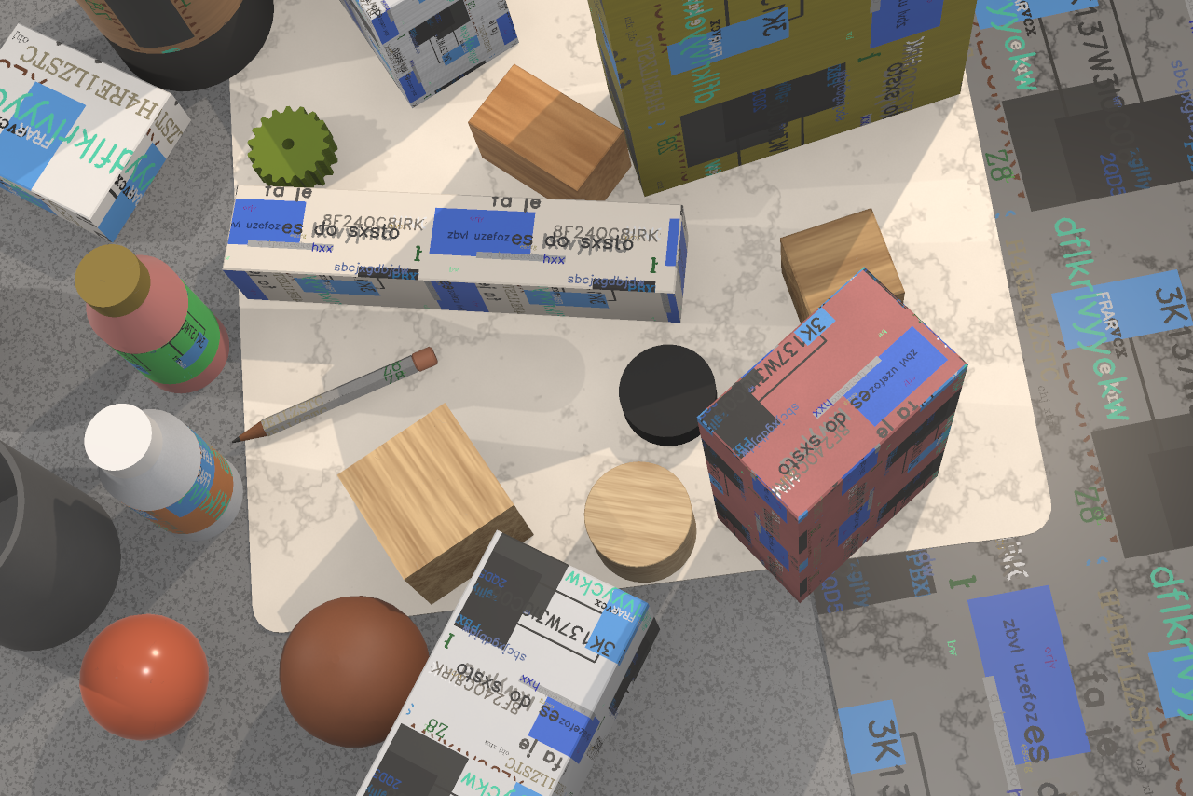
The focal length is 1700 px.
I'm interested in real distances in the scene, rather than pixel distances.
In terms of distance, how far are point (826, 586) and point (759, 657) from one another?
0.735 meters

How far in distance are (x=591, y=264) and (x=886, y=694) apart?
0.779m

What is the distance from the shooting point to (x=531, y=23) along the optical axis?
88.2 centimetres

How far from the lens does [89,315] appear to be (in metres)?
0.777

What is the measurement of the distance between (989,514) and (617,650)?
190 millimetres

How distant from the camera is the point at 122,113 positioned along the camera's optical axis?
861mm

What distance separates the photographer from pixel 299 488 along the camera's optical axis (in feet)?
2.687

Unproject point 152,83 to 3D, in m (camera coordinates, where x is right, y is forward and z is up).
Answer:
(-0.234, 0.894, 0.165)

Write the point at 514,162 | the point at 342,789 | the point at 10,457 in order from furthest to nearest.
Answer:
the point at 514,162
the point at 342,789
the point at 10,457

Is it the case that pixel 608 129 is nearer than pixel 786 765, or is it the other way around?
pixel 786 765

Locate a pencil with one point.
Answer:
[341,394]

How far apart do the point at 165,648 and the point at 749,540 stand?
0.263 meters

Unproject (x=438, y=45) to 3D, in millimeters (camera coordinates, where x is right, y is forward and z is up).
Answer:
(-78, 839, 174)

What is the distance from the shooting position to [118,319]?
765 mm

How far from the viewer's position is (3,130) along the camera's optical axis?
0.866 meters

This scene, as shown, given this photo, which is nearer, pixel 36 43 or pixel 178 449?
pixel 178 449

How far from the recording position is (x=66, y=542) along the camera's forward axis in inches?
29.90

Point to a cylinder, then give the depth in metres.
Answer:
(640, 521), 0.758 metres

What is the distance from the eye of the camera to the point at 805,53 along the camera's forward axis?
2.482 feet
